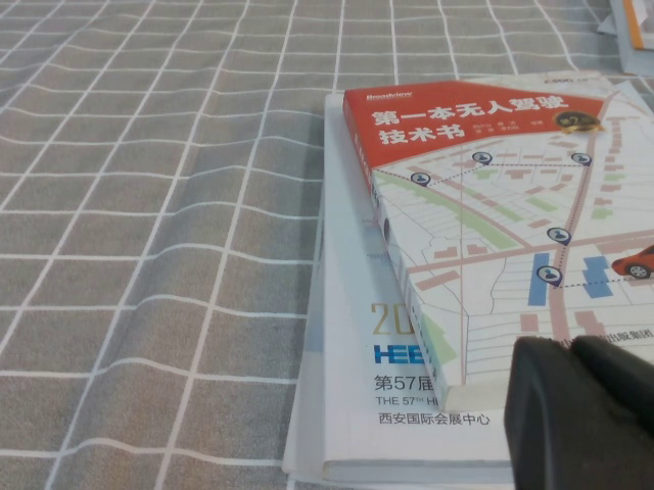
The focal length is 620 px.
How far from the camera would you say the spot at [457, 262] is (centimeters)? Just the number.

27.9

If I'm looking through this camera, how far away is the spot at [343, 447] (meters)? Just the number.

0.228

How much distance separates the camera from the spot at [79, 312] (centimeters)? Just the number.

31.0

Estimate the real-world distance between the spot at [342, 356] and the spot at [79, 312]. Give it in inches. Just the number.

5.5

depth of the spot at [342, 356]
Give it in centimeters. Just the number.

26.0

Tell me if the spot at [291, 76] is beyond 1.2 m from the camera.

No

